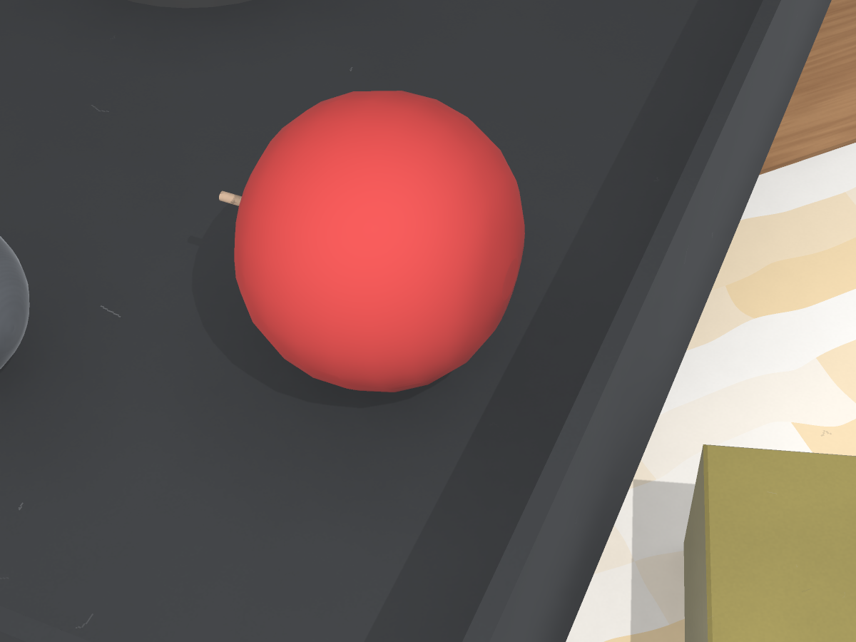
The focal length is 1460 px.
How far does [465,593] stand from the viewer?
0.325 m

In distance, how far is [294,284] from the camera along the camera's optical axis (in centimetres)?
32.2

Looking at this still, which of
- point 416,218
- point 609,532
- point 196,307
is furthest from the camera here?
point 196,307

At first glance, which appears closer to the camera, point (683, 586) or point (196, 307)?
point (683, 586)

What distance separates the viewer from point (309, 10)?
47.9cm

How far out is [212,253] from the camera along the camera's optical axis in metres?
0.401

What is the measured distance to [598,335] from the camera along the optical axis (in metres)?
0.378

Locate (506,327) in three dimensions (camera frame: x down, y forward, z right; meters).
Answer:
(0.002, 0.380, 0.020)

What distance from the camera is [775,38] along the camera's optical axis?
366mm

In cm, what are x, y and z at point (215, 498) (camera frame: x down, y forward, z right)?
(4.2, 34.4, -5.0)

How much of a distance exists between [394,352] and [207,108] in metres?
0.150

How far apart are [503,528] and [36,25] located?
247mm

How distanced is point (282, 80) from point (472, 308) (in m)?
0.154

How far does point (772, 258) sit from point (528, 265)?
68 mm

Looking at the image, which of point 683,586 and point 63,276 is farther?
point 63,276

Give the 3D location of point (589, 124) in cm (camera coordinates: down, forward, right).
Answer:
(-5.9, 43.7, 4.8)

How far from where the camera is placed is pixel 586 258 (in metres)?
0.398

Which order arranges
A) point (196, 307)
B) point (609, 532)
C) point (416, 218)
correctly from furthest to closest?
1. point (196, 307)
2. point (609, 532)
3. point (416, 218)

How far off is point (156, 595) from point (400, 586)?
2.14 inches

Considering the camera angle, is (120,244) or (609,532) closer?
(609,532)

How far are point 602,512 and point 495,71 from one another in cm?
18.3

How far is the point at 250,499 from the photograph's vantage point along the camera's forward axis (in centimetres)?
34.4

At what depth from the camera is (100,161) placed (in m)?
0.428
